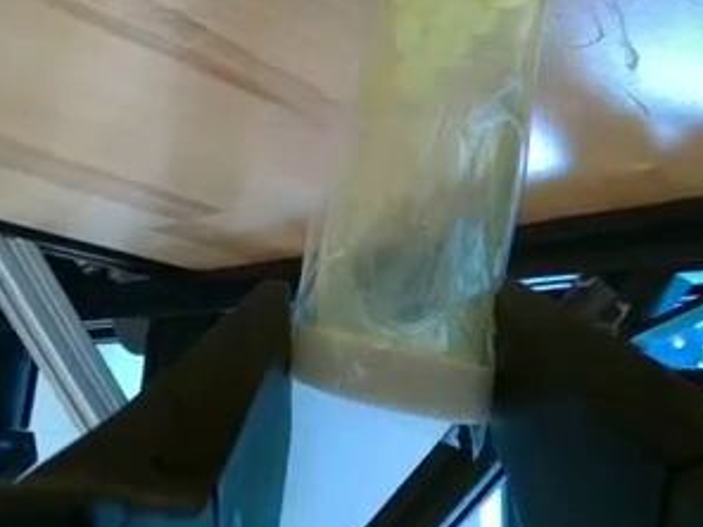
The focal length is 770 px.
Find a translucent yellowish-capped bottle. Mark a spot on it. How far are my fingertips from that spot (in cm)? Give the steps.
Where the fingertips would meet: pixel (391, 318), depth ~ 10.9 cm
Translucent yellowish-capped bottle: pixel (412, 229), depth ~ 10.4 cm
Ahead = object depth - fingertip depth = 10.4 - 10.9 = -0.5 cm
Right of the fingertips ~ 0.2 cm
Down from the fingertips ~ -1.3 cm
Straight-line distance = sqrt(ahead**2 + right**2 + down**2) = sqrt((-0.5)**2 + 0.2**2 + (-1.3)**2) = 1.4 cm
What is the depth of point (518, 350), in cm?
9.2
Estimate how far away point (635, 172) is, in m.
0.217
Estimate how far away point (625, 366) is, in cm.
7.9
